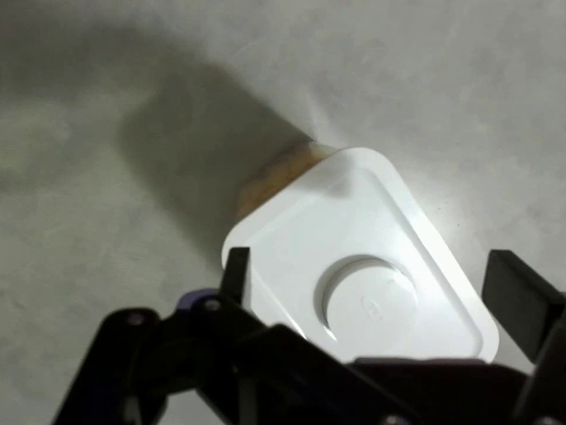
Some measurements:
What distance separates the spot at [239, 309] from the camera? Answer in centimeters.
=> 11.4 centimeters
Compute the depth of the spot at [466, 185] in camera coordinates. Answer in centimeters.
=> 39.9 centimeters
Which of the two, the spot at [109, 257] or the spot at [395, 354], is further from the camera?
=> the spot at [109, 257]
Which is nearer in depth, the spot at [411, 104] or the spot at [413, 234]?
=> the spot at [413, 234]
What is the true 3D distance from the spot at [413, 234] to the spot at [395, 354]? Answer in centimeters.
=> 7.3 centimeters
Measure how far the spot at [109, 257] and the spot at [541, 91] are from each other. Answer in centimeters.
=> 41.3 centimeters
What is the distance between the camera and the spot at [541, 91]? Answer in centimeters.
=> 38.4 centimeters
